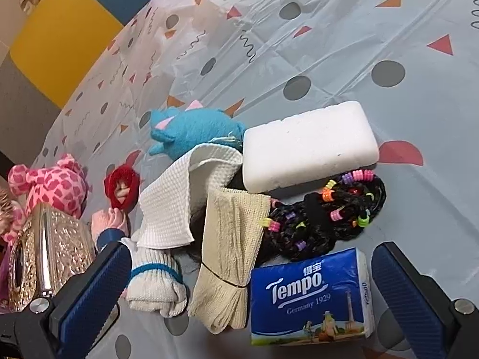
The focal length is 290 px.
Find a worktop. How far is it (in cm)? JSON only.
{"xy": [447, 90], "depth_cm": 18.9}
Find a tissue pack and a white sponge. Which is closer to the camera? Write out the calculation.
Tissue pack: at (309, 297), depth: about 15.2 cm
White sponge: at (307, 145), depth: about 20.8 cm
Depths: 15.2 < 20.8
Answer: tissue pack
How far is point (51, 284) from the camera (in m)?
0.22
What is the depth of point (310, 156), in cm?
20.1
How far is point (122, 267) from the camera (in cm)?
9.9
